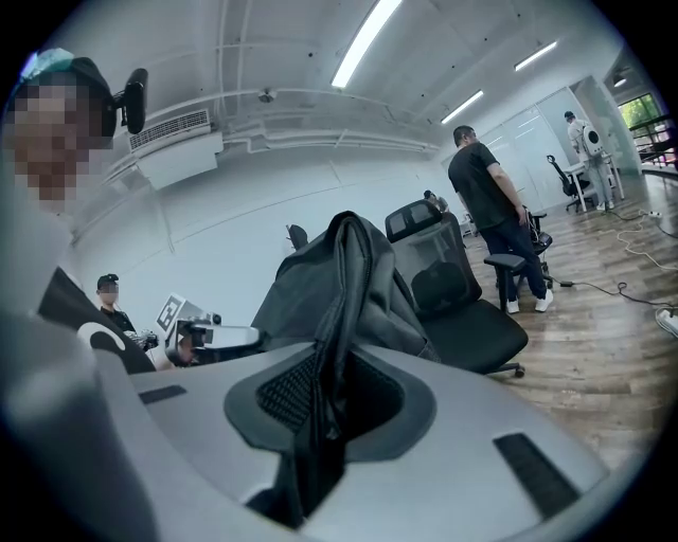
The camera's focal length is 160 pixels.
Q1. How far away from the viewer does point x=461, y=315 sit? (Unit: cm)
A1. approximately 80 centimeters

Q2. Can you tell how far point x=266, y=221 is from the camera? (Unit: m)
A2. approximately 1.93 meters

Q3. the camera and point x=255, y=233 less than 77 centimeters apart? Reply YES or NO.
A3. NO

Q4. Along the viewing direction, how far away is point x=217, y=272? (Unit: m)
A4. approximately 1.60 meters

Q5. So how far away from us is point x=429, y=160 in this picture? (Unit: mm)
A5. approximately 4199 millimeters

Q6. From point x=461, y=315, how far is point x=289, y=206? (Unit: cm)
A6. approximately 222 centimeters

